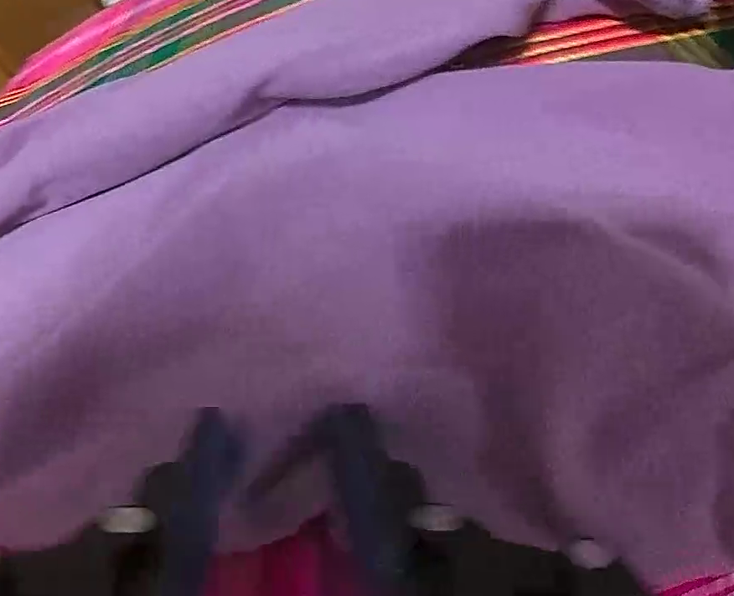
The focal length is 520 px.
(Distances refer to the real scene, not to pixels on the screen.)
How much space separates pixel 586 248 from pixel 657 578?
0.084 meters

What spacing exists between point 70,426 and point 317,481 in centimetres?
9.0

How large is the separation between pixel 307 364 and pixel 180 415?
0.043 m

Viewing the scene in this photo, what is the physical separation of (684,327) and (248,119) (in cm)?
18.4

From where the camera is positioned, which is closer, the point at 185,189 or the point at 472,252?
the point at 472,252

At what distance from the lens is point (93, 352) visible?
0.157 m

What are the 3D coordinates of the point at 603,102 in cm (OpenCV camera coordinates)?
(8.8, -6.8, 16.3)

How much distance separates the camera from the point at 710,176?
0.133 meters

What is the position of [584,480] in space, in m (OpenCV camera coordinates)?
(0.050, 0.041, 0.104)

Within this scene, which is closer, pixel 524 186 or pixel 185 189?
pixel 524 186

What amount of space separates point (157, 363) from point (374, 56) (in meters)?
0.144

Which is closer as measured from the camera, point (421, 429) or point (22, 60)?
point (421, 429)

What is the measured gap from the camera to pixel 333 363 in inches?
5.39

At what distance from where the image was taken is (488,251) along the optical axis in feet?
0.449

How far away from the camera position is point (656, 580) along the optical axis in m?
0.090

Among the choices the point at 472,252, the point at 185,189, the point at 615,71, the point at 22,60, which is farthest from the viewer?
the point at 22,60

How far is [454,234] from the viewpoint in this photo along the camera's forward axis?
0.467 feet

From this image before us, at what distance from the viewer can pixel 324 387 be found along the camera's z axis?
0.134 meters

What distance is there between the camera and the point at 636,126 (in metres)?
0.154

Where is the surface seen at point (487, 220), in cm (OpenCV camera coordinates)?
(3.4, -2.1, 14.0)

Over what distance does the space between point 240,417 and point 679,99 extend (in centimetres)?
18.3

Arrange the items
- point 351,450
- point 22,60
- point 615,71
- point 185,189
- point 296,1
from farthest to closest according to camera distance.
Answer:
point 22,60 > point 296,1 > point 185,189 > point 615,71 > point 351,450

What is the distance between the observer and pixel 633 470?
3.99 inches
